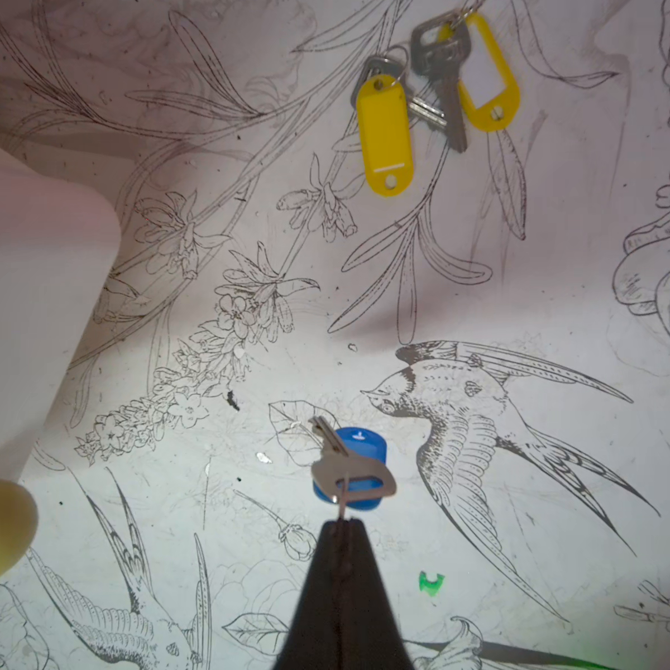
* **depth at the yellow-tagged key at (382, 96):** 169 mm
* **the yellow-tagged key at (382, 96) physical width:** 22 mm
